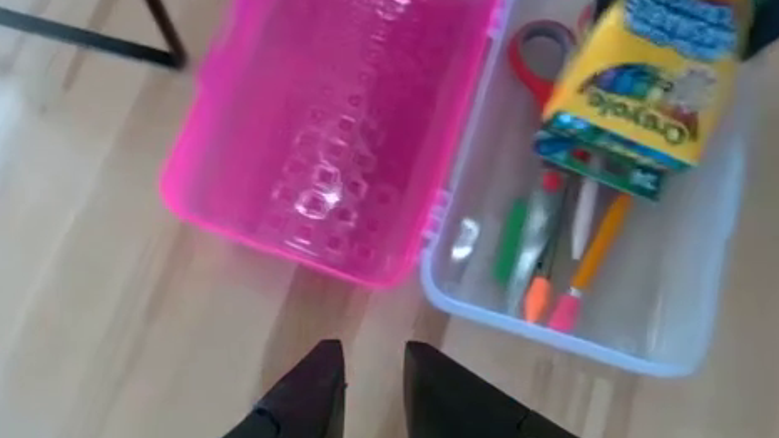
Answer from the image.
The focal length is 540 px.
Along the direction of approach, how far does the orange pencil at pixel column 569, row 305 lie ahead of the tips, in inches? Roughly 6.4 in ahead of the tips.
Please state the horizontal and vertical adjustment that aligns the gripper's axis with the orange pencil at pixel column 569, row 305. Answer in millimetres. You'd move 112 mm right and 55 mm down.
